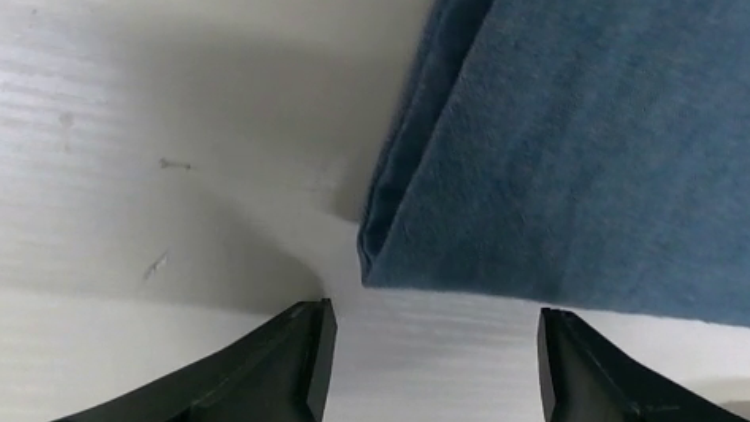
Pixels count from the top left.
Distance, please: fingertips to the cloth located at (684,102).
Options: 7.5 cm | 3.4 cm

7.5 cm

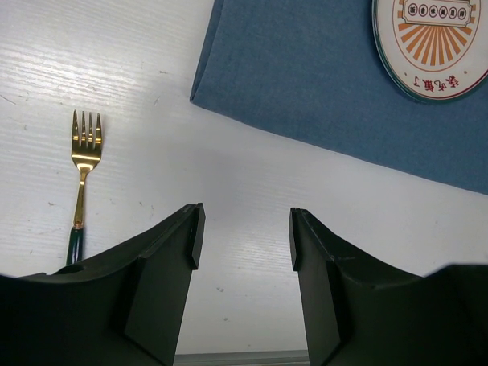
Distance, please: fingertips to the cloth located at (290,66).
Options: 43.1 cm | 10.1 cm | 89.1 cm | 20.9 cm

20.9 cm

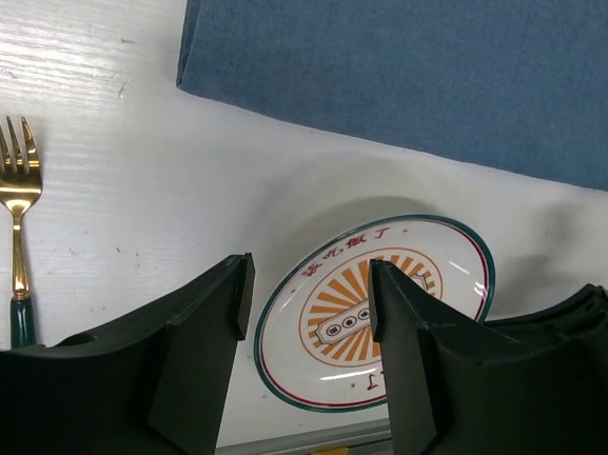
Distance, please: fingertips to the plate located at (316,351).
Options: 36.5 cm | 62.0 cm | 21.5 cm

21.5 cm

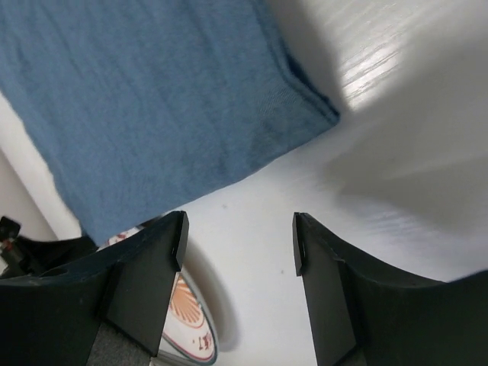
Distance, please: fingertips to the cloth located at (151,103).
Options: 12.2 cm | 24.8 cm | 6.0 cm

12.2 cm

